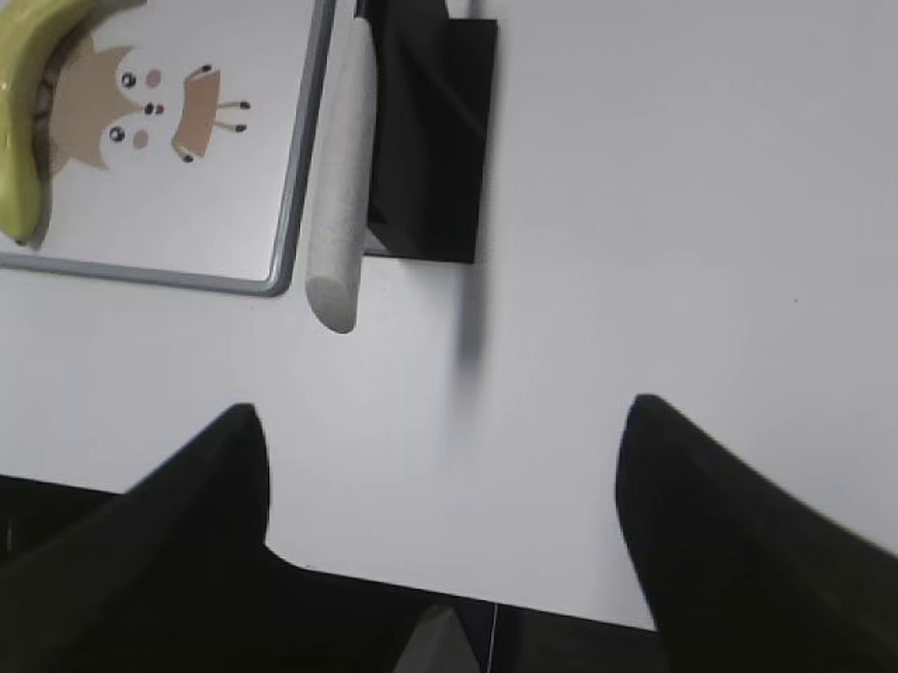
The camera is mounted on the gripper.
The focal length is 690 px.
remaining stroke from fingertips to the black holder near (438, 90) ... 27.3 centimetres
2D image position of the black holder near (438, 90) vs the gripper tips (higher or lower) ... higher
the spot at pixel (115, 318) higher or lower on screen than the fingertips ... higher
